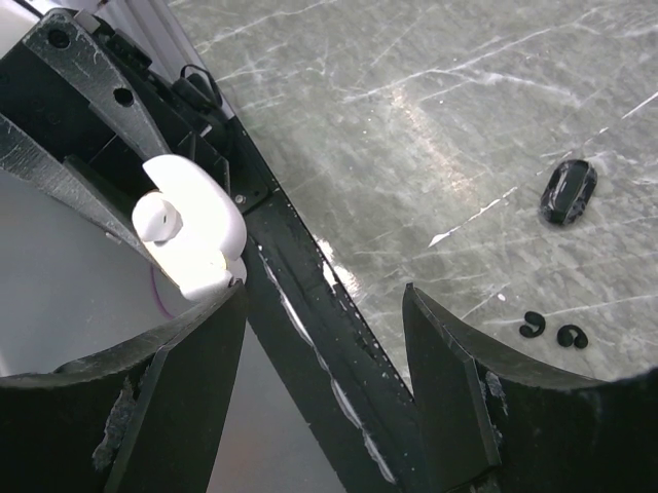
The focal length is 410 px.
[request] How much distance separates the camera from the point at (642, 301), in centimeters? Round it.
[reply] Around 38 cm.
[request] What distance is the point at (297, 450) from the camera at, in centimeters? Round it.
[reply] Around 45 cm.
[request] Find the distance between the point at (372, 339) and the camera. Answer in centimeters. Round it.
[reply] Around 44 cm.
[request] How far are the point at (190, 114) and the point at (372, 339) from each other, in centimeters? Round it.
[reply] Around 30 cm.
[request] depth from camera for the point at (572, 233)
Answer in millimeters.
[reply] Around 401 mm.
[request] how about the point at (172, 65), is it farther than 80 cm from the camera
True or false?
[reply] False.
